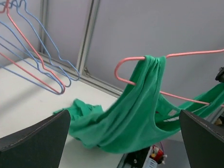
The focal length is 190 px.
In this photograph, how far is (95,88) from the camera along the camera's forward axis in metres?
1.000

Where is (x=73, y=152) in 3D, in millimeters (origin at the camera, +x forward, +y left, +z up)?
(667, 134, -241)

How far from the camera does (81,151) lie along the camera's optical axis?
0.676m

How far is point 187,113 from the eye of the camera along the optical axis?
133 mm

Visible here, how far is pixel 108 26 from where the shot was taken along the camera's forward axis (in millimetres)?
911

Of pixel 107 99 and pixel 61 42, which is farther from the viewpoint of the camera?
pixel 61 42

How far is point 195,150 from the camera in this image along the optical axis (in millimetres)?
111

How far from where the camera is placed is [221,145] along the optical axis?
0.081 meters

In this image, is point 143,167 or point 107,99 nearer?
point 143,167

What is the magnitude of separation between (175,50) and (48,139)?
2.668ft

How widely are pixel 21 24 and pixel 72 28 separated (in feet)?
0.810

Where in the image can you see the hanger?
[187,54]

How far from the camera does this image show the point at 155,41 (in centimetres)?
85.2

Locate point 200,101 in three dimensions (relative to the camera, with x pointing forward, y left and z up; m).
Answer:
(0.402, -0.196, -0.038)

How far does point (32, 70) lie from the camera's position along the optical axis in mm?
989

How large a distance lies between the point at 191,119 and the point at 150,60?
0.187m

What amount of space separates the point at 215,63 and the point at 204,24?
0.179 meters
